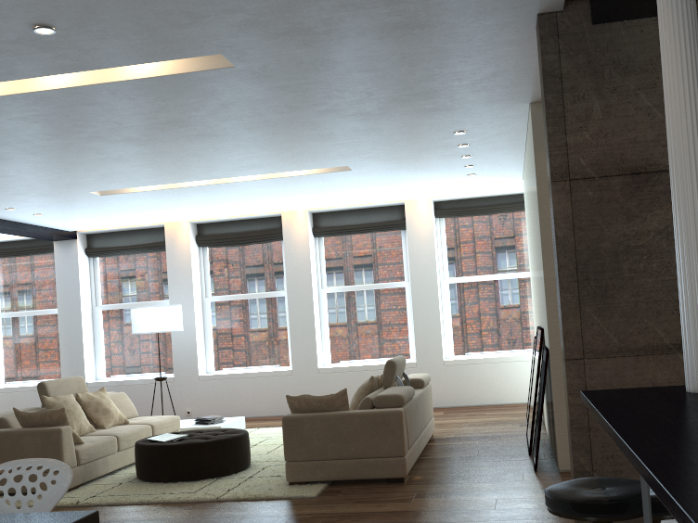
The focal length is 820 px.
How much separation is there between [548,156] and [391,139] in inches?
125

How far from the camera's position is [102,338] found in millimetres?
13070

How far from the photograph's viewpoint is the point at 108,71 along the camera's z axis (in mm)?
5494

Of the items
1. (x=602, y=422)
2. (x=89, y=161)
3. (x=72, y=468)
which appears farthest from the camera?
(x=89, y=161)

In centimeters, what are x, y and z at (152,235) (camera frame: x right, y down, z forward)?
(-305, -41, 1295)

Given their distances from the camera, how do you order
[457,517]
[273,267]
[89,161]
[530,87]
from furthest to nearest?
[273,267] → [89,161] → [530,87] → [457,517]

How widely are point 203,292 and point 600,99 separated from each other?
9.05 m

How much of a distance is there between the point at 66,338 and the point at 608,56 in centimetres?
1033

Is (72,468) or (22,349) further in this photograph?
(22,349)

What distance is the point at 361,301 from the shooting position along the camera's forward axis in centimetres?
1230

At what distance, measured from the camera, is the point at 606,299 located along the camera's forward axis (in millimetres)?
4540

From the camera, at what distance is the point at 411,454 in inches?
272

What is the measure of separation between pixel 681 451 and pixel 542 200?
4.76m

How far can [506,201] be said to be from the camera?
11.9 meters

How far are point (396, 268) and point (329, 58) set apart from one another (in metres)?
7.17

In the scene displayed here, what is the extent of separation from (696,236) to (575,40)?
5.88 feet

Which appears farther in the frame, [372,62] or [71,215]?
[71,215]

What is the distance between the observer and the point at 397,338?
39.9 feet

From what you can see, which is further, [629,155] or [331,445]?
[331,445]

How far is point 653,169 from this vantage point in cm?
453

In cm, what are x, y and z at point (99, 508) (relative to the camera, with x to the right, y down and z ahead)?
(-195, 194, 645)

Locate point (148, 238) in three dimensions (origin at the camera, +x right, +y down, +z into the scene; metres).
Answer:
(-3.13, -0.35, 12.96)

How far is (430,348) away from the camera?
11729mm
